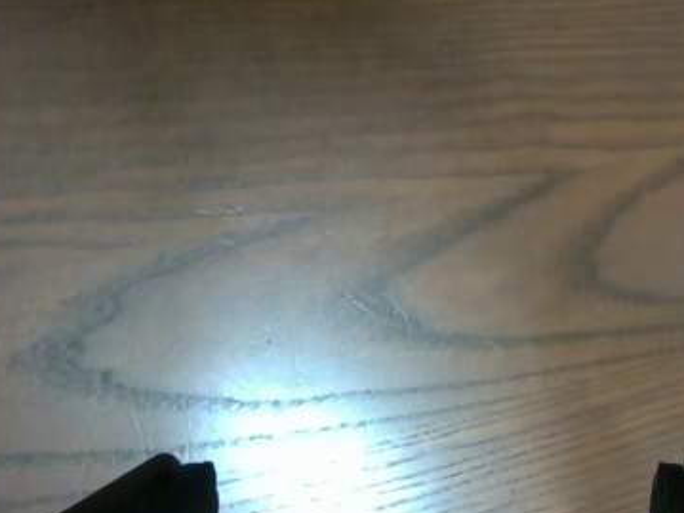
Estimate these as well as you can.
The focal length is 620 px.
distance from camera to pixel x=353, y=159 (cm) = 23.8
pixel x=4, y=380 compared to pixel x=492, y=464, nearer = pixel x=4, y=380
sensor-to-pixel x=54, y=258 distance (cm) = 22.7
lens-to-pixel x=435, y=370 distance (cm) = 25.9
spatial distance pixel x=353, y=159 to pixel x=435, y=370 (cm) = 9.4
